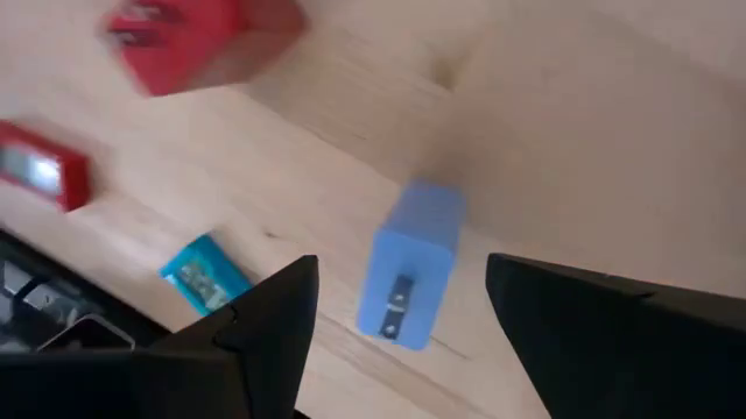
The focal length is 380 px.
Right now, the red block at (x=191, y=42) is 9.7 centimetres from the gripper tips.
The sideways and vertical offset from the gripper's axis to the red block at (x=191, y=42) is 6.7 centimetres left and 6.3 centimetres up.
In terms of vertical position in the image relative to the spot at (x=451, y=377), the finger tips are further up.
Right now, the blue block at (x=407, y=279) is 1.8 centimetres from the gripper tips.
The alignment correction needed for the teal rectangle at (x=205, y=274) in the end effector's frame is 10.6 centimetres left and 5.5 centimetres down.
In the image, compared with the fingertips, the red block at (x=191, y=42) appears higher.
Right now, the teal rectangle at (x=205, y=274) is 15.2 centimetres from the gripper tips.
